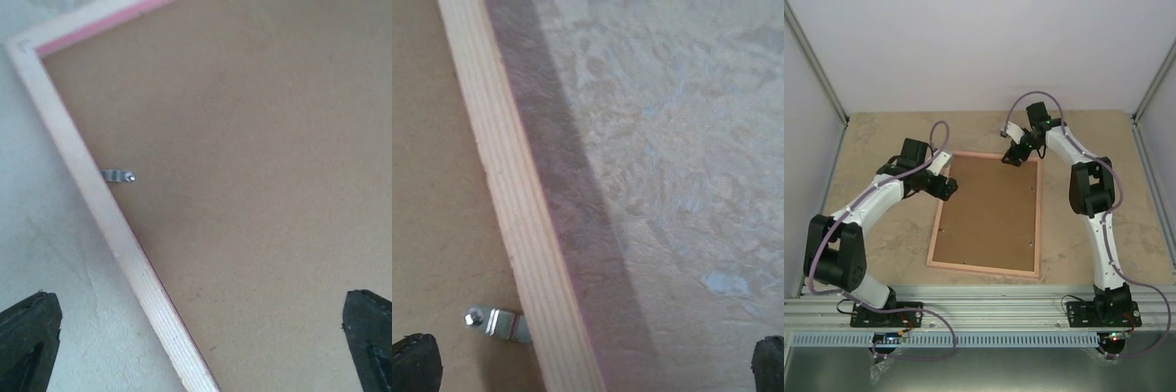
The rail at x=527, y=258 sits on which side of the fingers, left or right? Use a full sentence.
In the photo, the rail at x=527, y=258 is found to the left of the gripper.
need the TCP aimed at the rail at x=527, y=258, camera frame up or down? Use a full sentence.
To face the rail at x=527, y=258 head-on, the arm should shift in its camera frame up.
